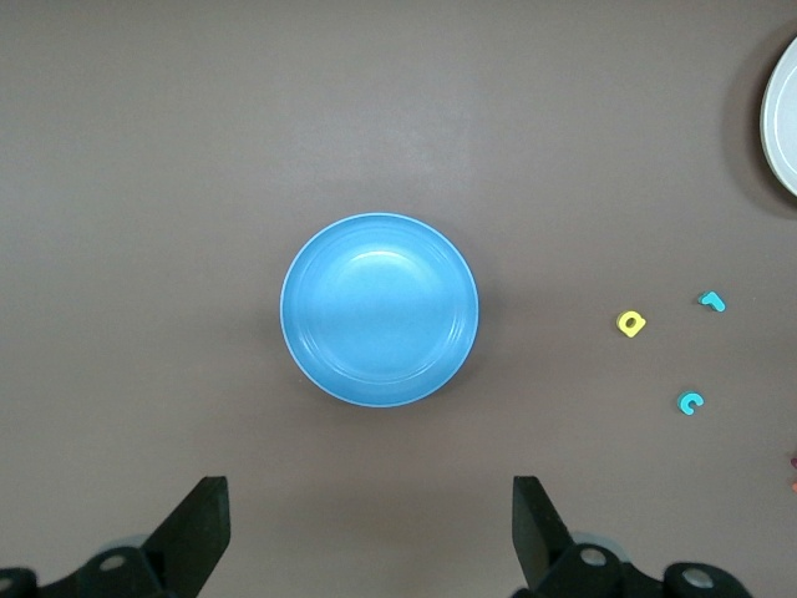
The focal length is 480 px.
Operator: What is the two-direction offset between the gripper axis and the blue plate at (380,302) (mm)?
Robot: Move the gripper 13 millimetres to the left and 35 millimetres up.
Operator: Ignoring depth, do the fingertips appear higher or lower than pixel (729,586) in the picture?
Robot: The fingertips are higher in the picture.
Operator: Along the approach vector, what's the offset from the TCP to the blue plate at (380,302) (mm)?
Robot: It's 338 millimetres.
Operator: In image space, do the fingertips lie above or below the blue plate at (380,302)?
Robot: The fingertips appear below the blue plate at (380,302) in the frame.
